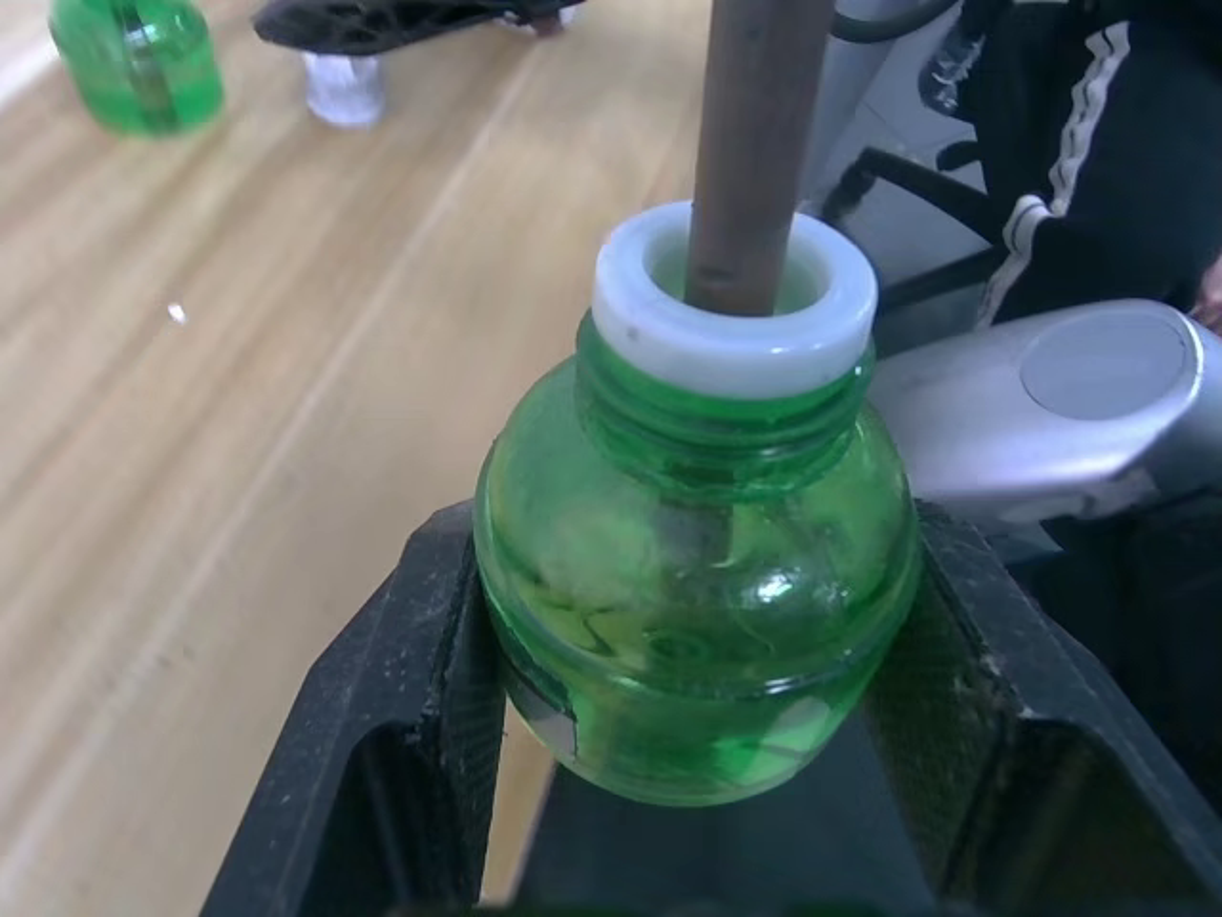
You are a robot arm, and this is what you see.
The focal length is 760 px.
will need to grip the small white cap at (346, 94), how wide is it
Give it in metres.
roughly 0.026 metres
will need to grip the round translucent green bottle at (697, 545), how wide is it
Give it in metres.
roughly 0.040 metres
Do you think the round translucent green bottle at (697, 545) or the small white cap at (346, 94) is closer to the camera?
the round translucent green bottle
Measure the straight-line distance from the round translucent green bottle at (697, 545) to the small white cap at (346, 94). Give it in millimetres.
roughly 264 millimetres
